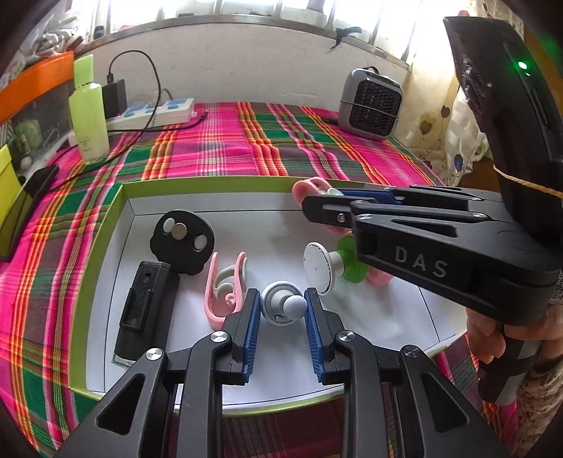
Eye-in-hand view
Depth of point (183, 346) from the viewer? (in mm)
Approximately 104 mm.
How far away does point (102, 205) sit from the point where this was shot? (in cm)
Approximately 15.6 cm.
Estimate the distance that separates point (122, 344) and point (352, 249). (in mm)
Approximately 147 mm.
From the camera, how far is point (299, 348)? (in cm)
Approximately 11.6 cm.
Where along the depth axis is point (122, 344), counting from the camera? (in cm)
Approximately 7.8 cm.
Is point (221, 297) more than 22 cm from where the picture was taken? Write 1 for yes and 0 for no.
0
